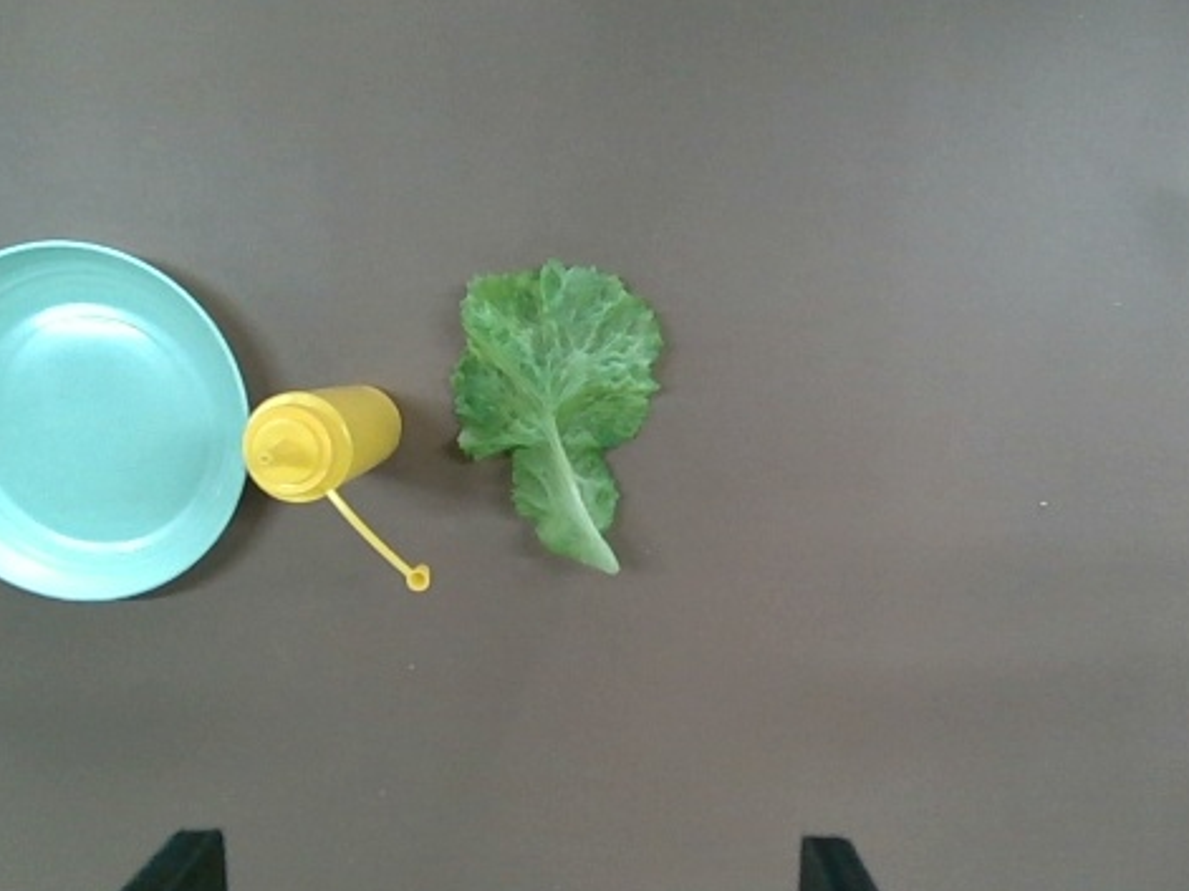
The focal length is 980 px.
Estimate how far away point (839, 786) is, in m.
0.588
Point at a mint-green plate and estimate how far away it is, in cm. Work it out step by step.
Location: (71, 410)
Edges: (70, 243), (70, 599)
Span in the image = 599 − 243 = 356 px
Actual span ≈ 19.7 cm
Distance from the camera = focal length × actual span / span in the image = 980 × 19.7 / 356 = 54.2 cm
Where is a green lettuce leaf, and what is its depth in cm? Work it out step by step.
Location: (556, 384)
Edges: (533, 524), (572, 267)
Span in the image = √((572 − 533)² + (524 − 267)²) = 260 px
Actual span ≈ 14.2 cm
Distance from the camera = focal length × actual span / span in the image = 980 × 14.2 / 260 = 53.5 cm
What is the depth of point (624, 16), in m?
0.520
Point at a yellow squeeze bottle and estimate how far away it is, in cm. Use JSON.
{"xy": [309, 437], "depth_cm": 40.7}
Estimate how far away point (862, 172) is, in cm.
53.0
